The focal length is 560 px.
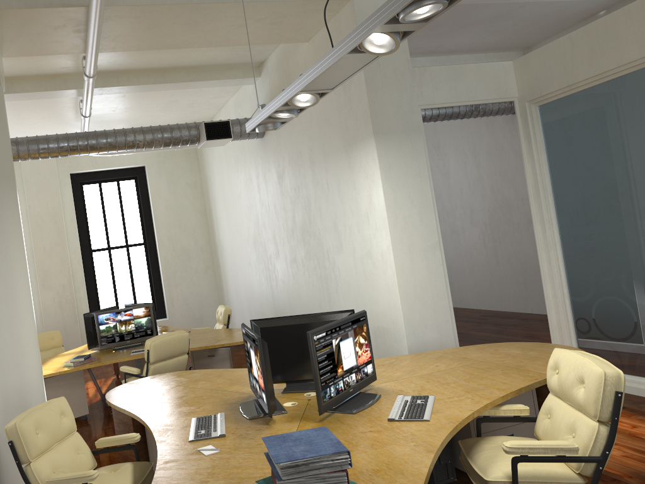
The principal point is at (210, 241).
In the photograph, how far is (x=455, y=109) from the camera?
9.04m

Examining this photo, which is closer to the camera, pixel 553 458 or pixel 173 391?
pixel 553 458

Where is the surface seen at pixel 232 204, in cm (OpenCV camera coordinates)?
(39, -69, 1028)

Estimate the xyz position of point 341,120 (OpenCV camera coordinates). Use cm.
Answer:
(141, -132, 604)

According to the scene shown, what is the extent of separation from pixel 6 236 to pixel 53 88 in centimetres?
319

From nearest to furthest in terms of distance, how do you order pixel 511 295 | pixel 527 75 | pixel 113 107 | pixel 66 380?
pixel 527 75 → pixel 66 380 → pixel 113 107 → pixel 511 295

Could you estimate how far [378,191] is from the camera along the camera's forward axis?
5.53 m

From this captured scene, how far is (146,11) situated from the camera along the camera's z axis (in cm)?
512

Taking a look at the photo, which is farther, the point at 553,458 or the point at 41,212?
the point at 41,212

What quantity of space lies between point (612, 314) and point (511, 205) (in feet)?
16.7

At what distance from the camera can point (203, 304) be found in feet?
39.5

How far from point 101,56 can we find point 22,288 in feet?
10.8

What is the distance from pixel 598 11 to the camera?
7849 mm

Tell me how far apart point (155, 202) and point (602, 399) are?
9.82 m

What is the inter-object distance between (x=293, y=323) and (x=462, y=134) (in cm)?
841

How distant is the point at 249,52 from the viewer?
7.45 meters

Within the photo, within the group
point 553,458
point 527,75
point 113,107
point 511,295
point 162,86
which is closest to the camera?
point 553,458

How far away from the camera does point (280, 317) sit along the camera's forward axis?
14.1 ft

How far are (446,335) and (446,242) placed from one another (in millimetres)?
6839

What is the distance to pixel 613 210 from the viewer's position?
203 inches

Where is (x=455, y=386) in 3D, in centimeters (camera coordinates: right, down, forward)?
(163, 96, 372)

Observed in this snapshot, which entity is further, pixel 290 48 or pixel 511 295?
pixel 511 295

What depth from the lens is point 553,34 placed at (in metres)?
8.65
